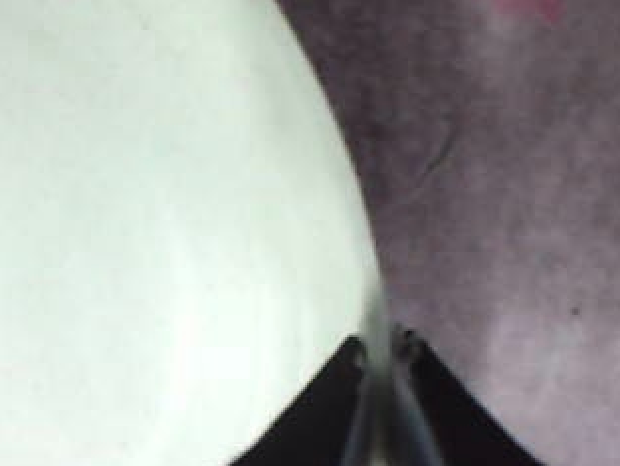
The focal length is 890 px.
Estimate depth: pixel x=20, y=88. Give it in inches. Use a full sentence. -> The distance from the camera to pixel x=20, y=88 is 6.2 inches.
Pixel x=86, y=359 nearer to the lens than pixel x=551, y=149? Reply YES or NO. -> NO
Is pixel x=387, y=342 at less than 13 inches from the camera? Reply YES or NO. -> YES
What's the z-distance of pixel x=401, y=165 from the camera (inches)? Use a full sentence. -> The range from the camera to pixel x=401, y=165 is 5.7 inches.
So how far is pixel x=20, y=88 from pixel x=454, y=133 (inches)? Use a full sentence. -> Measured in 3D, the distance from pixel x=20, y=88 to pixel x=454, y=133 is 2.9 inches.
